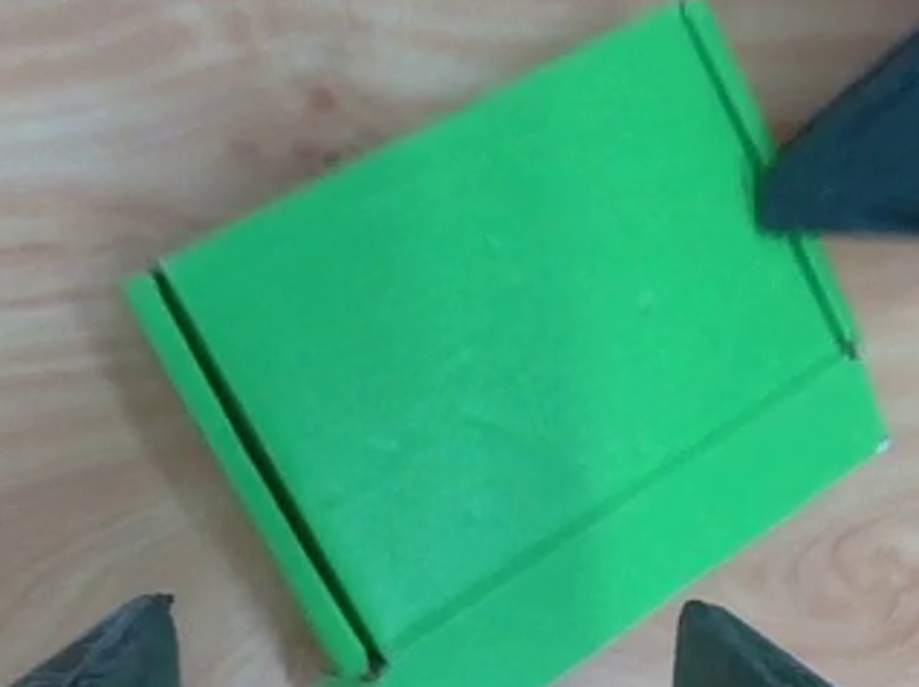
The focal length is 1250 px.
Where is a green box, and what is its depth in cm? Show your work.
Position in the image: (518, 370)
Endpoints: (407, 139), (646, 617)
Size in pixels = sqrt((646 - 407)**2 + (617 - 139)**2) = 534 px
Physical size ~ 9.9 cm
Depth = focal length * physical size / size in pixels = 1250 * 9.9 / 534 = 23.2 cm
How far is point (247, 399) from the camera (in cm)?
21.2
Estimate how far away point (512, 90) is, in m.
0.232
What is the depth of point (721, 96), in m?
0.249
